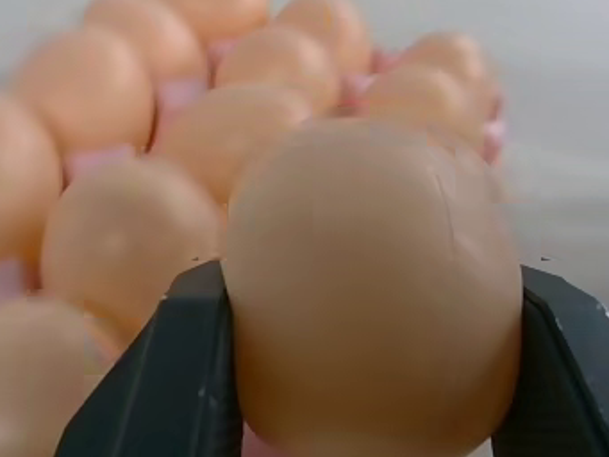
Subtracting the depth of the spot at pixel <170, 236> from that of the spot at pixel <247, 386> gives -5.2 centimeters.
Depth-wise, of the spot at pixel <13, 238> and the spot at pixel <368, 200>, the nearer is the spot at pixel <368, 200>.
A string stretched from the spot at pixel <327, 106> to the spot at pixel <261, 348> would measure 14.4 centimeters.
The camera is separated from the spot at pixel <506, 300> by 7.9 centimeters.
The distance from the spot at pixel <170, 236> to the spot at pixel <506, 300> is 7.5 centimeters.
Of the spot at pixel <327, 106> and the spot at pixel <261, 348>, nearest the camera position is the spot at pixel <261, 348>.
